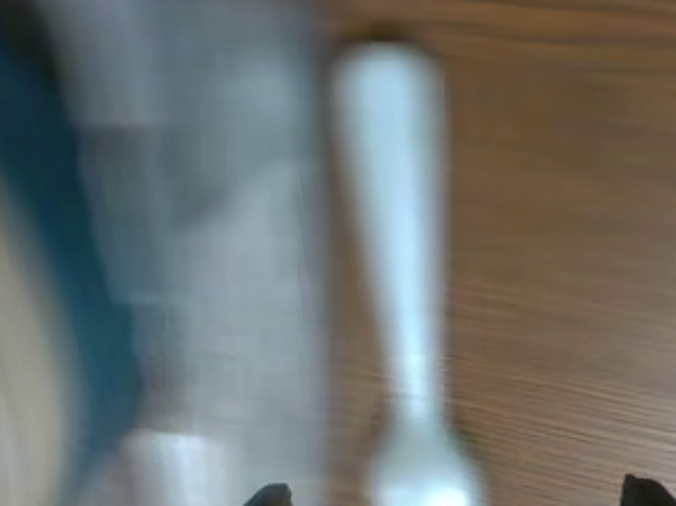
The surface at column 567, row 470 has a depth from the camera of 8 inches.
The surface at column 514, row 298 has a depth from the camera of 8 inches.
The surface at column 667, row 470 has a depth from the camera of 8 inches.
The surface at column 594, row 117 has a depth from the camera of 7 inches.
